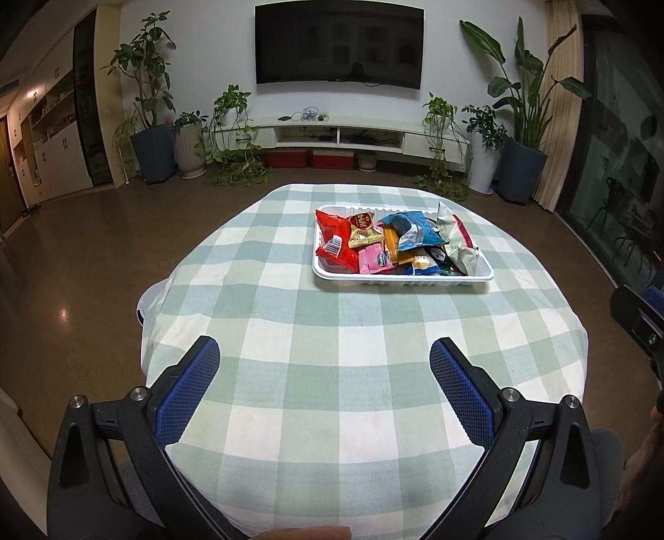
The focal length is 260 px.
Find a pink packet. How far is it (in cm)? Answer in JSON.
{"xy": [372, 257], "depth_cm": 40.0}
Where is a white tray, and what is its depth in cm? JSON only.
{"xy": [323, 268], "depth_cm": 40.4}
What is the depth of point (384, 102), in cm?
193.9
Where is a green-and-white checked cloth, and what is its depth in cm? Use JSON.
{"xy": [323, 418], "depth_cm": 23.9}
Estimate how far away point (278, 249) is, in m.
0.464
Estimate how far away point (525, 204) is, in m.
2.026
